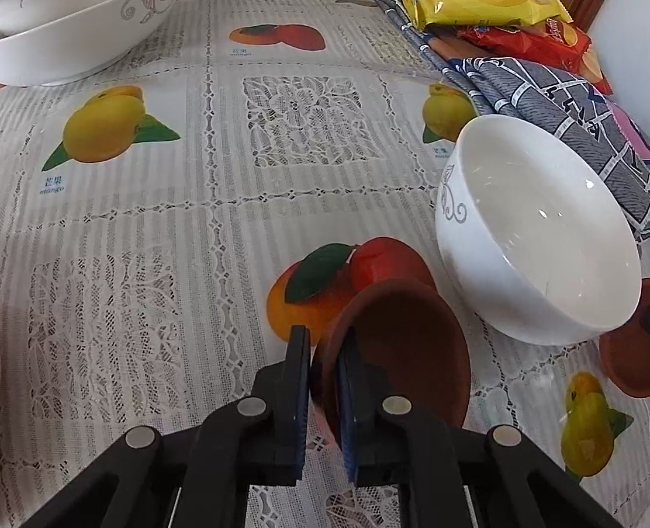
Query: Camera-to-surface at (587, 271) range (centimetres)? Use a full sentence.
Result: The estimated depth of the surface at (587, 271) from the camera is 16.3cm.
Query: What's the camera's distance to the surface at (58, 320) (centimetres)? Use a full sentence.
Result: The distance between the lens and the surface at (58, 320) is 13.0cm.
Query: between the surface at (436, 313) and the surface at (552, 258) which is further from camera
Use a full sentence.
Result: Measured from the camera, the farther of the surface at (436, 313) and the surface at (552, 258) is the surface at (552, 258).
